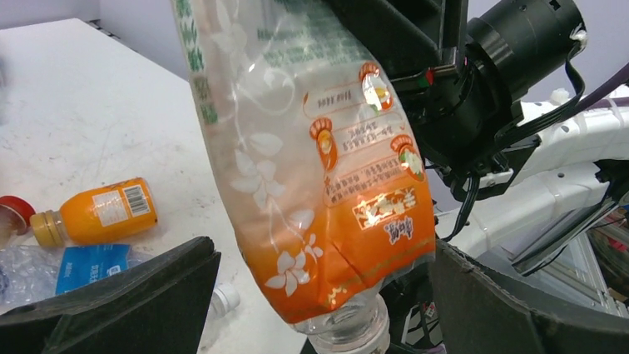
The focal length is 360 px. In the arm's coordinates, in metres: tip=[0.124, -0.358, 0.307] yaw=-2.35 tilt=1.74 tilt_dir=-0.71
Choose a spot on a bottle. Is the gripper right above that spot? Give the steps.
Bottle: at (107, 214)
Where the gripper would land: below the picture
Offset right in the picture ≈ -0.165 m
Offset up in the picture ≈ 0.184 m
Picture right, in the arm's axes = (cos(yaw), sin(yaw)) = (cos(-2.35), sin(-2.35)) = (-0.703, -0.711)
Picture up, in the arm's axes = (-sin(yaw), cos(yaw)) = (0.711, -0.703)
Move = offset right × picture right + offset up × picture up = -0.165 × (-0.703, -0.711) + 0.184 × (0.711, -0.703) = (0.247, -0.012) m
Target = tip + move = (0.124, -0.358) + (0.247, -0.012) = (0.371, -0.370) m
Distance to move = √(0.247² + (-0.012)²) = 0.247 m
Lined up (within 0.02 m)? 0.247 ≥ 0.02, so no
